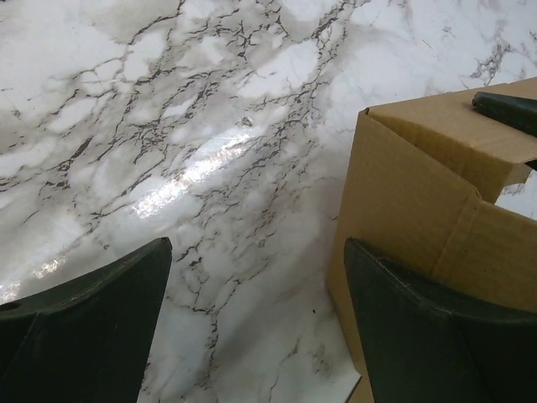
* **fingertip-to-box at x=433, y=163 distance (millimetres):** 80
